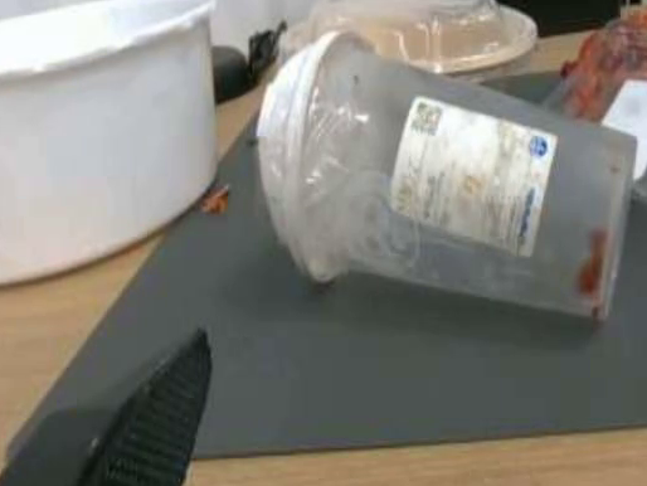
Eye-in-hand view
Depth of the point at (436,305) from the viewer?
It's roughly 27.6 centimeters from the lens.
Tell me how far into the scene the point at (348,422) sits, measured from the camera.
Approximately 22.8 centimeters.
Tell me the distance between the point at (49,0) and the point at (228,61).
29.6 centimeters or so.
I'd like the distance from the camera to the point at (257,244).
Somewhere near 36.2 centimeters.
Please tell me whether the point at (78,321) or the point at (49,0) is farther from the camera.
The point at (49,0) is the more distant one.
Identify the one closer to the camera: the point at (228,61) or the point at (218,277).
Should be the point at (218,277).
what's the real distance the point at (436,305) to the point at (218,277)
My estimate is 12.3 centimeters.
